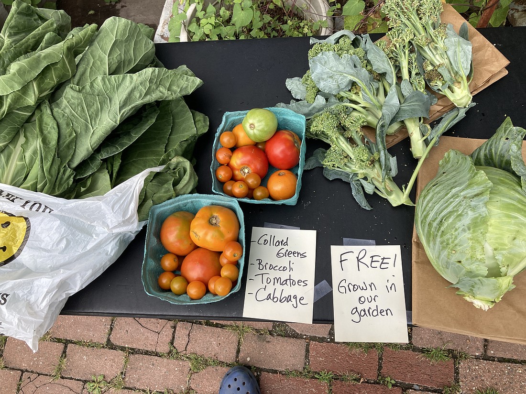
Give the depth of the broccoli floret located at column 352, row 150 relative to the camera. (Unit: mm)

669 millimeters

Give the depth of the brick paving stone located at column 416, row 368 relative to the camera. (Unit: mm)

976 millimeters

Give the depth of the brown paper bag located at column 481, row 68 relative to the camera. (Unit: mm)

745 millimeters

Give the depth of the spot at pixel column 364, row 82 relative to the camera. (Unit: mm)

711 millimeters

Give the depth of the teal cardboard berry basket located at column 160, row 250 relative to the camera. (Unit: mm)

684 millimeters

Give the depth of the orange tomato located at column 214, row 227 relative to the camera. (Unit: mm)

632 millimeters

